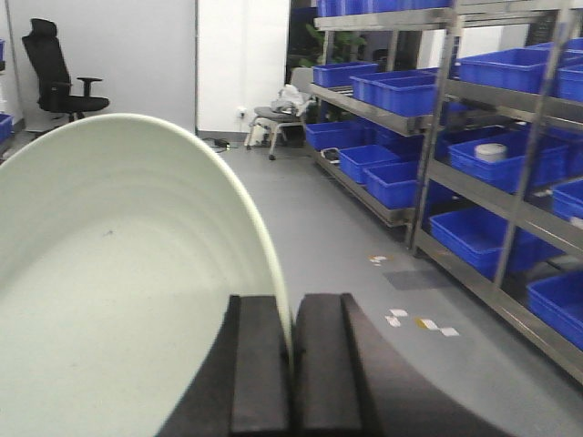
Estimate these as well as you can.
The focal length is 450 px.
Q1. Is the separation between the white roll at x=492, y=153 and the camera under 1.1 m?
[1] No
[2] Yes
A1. 1

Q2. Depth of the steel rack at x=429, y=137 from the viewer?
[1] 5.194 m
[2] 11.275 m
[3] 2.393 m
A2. 3

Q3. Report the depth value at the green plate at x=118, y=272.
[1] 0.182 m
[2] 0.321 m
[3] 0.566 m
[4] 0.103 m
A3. 1

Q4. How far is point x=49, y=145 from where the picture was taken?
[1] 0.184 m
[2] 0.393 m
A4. 1

